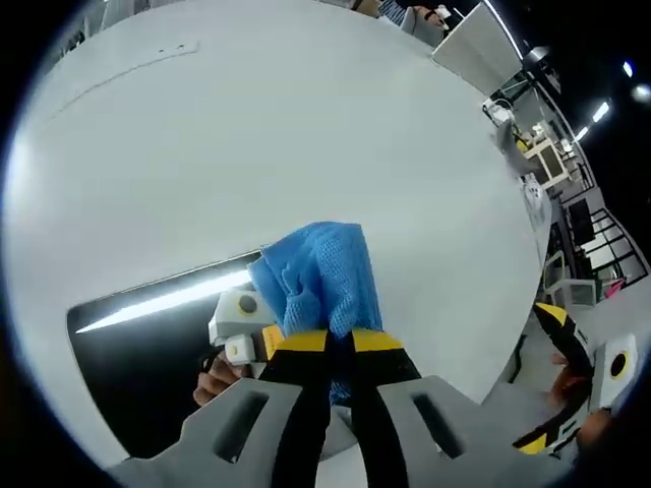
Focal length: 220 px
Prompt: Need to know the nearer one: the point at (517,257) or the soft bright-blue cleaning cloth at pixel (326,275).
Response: the soft bright-blue cleaning cloth at pixel (326,275)

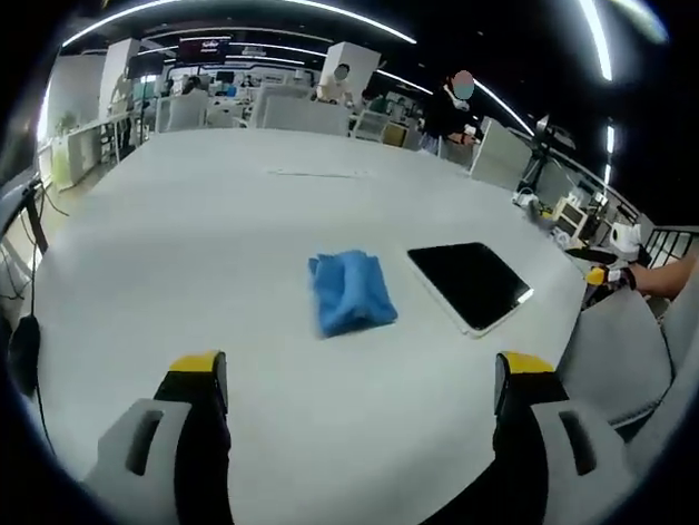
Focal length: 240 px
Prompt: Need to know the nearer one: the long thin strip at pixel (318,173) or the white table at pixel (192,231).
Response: the white table

